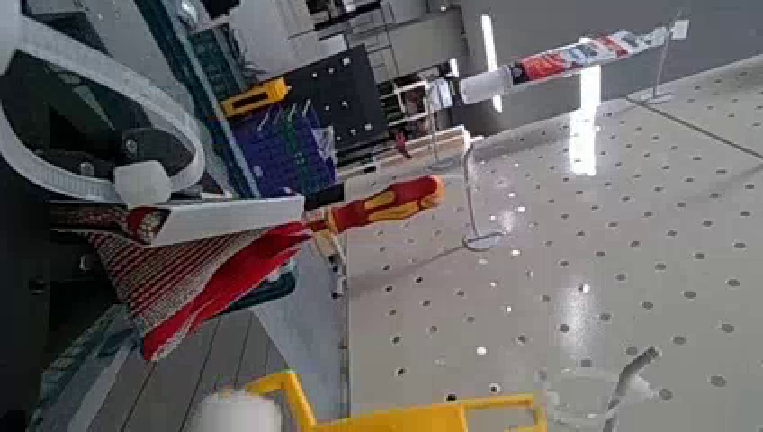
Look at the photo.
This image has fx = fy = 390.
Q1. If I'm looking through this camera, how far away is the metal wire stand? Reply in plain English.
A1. The metal wire stand sits about 0.361 metres away.

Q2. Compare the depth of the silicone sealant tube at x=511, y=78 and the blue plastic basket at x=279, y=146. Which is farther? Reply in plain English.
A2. That would be the blue plastic basket.

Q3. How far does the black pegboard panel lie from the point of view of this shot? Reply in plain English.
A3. Approximately 3.143 metres.

